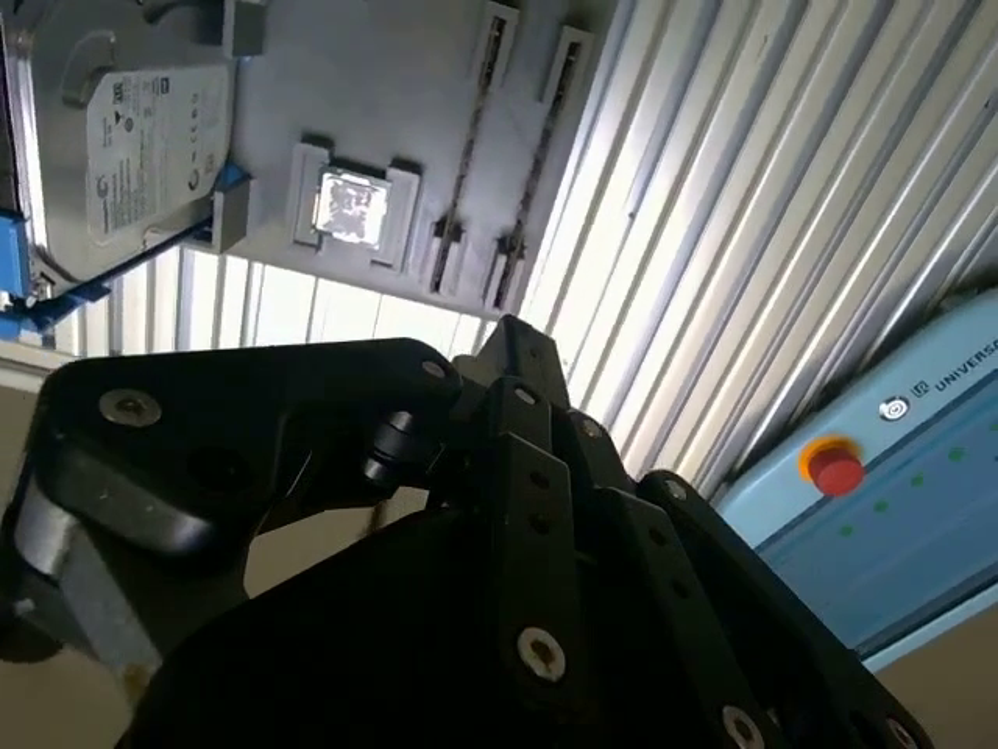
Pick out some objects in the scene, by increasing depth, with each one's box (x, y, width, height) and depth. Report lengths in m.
silver hard drive: [0, 0, 235, 300]; 0.216 m
silver computer chip: [313, 169, 78, 81]; 0.323 m

